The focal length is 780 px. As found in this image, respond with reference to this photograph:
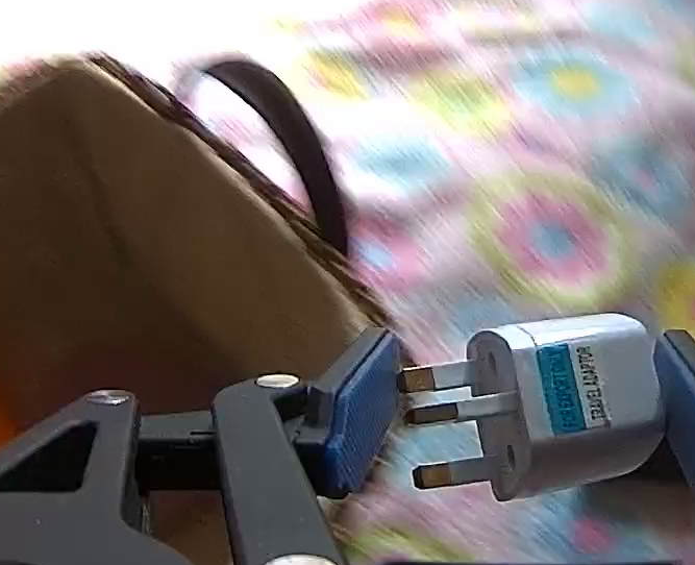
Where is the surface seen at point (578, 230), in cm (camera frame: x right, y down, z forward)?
(10.2, -2.2, 33.6)

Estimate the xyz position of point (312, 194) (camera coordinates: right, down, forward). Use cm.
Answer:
(-0.9, -2.3, 20.6)

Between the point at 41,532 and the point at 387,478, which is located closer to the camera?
the point at 41,532

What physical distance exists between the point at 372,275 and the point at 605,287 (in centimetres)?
10.0

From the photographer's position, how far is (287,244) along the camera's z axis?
21.2 centimetres

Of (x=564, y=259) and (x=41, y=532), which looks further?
(x=564, y=259)

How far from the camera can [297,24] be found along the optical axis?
42.4cm

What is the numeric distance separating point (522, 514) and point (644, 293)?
0.11 m

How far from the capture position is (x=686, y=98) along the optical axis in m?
0.37

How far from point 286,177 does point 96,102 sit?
0.12 meters

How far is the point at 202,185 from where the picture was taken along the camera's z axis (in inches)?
9.12

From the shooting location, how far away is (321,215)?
20.8 cm

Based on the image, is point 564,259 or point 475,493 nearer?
point 475,493

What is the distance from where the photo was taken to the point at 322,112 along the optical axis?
38.2 centimetres

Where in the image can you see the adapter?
(573, 404)

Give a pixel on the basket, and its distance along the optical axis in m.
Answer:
(5, 238), 0.268 m

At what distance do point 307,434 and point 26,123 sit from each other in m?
0.19

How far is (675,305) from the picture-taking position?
32.0 cm

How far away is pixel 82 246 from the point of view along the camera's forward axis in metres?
0.29
